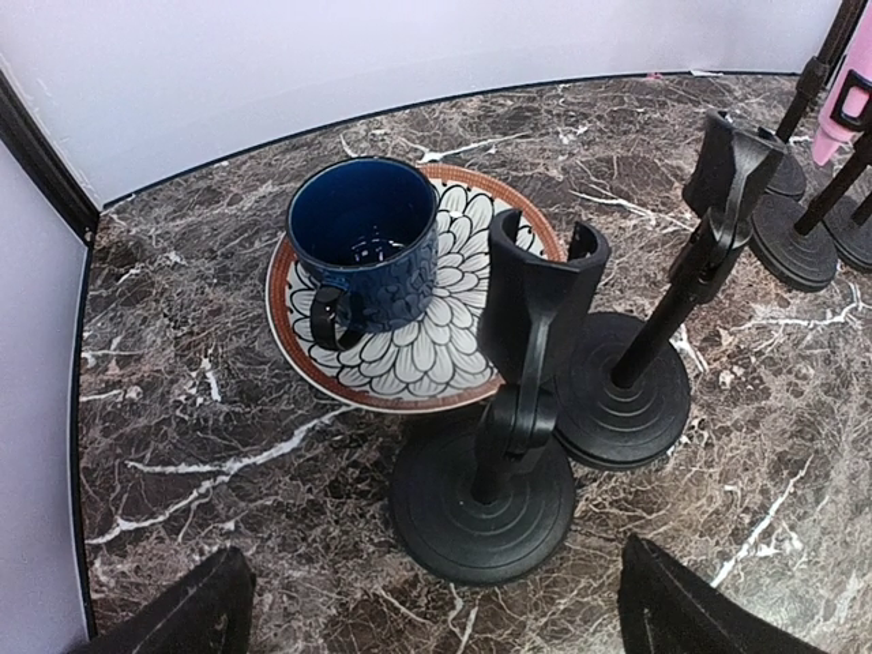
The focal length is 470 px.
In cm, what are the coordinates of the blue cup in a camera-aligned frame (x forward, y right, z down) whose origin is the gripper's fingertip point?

21.5, -4.5, -12.9

